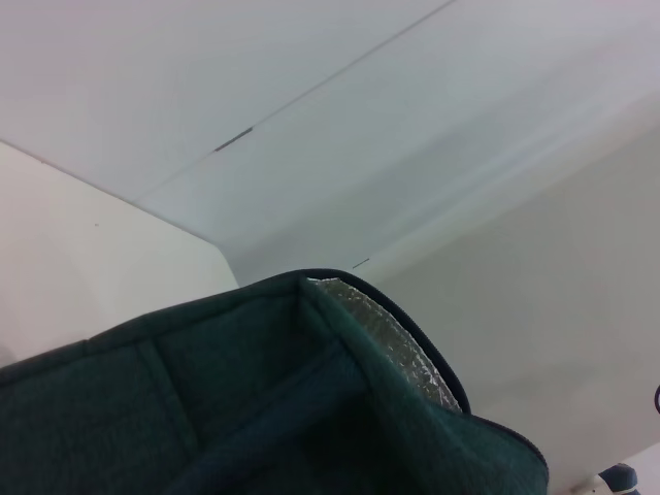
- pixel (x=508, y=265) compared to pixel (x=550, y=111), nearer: pixel (x=550, y=111)
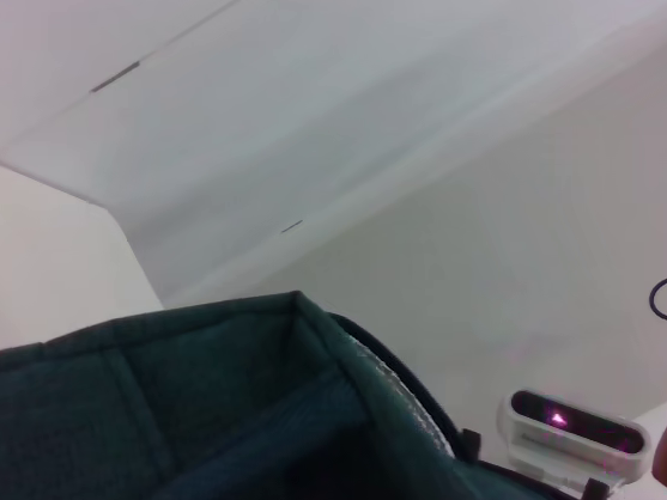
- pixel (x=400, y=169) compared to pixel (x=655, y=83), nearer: pixel (x=400, y=169)
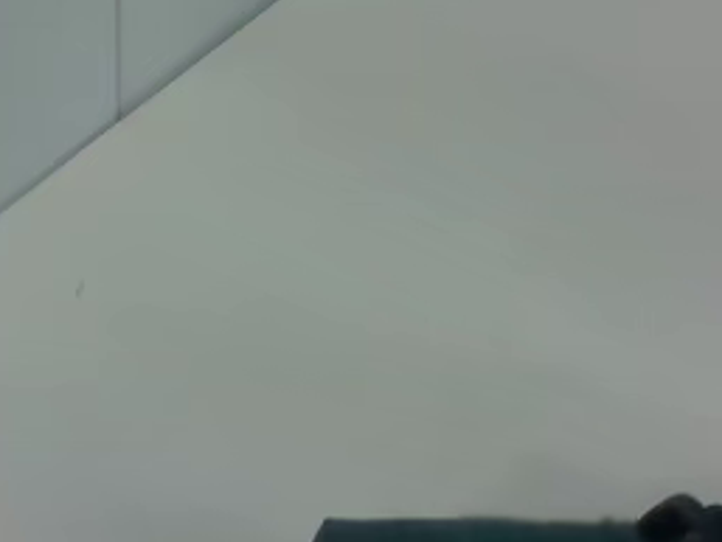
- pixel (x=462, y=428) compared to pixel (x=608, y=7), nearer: pixel (x=462, y=428)
